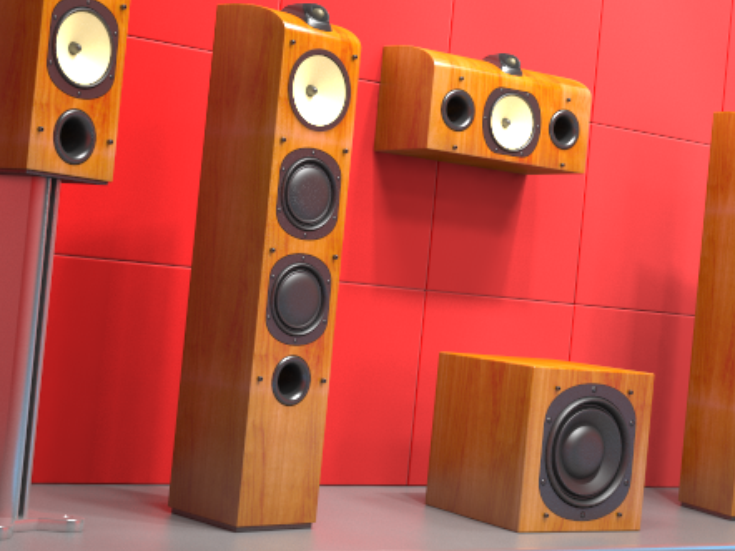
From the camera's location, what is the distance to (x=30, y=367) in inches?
105

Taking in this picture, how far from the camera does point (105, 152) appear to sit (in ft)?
8.89

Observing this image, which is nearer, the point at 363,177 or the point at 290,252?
the point at 290,252

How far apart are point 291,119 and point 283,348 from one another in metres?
0.45

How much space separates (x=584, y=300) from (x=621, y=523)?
87cm

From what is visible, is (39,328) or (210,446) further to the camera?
(210,446)

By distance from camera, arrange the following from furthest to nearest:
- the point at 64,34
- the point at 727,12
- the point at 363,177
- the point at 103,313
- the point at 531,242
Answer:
1. the point at 727,12
2. the point at 531,242
3. the point at 363,177
4. the point at 103,313
5. the point at 64,34

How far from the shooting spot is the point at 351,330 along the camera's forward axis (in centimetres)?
364

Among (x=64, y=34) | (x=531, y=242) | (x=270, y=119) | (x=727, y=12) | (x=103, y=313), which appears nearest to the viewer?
(x=64, y=34)

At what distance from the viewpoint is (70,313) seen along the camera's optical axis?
3241mm

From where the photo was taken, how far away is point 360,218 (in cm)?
364

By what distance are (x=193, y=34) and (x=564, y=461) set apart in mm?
1277

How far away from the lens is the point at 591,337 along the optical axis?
4.07m

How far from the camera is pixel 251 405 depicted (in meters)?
2.85

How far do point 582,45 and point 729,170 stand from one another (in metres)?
0.54

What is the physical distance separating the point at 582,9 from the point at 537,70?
0.23 metres

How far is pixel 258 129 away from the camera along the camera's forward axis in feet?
9.47

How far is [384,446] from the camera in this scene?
3.71 m

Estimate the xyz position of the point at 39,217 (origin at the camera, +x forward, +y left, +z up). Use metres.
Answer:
(2.66, 0.59, 0.11)

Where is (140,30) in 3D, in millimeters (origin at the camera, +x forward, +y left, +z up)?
(3300, 508, 547)

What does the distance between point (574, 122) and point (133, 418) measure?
1.31m

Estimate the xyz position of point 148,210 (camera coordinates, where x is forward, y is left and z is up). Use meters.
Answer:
(3.33, 0.49, 0.15)

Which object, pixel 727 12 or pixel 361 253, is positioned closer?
pixel 361 253
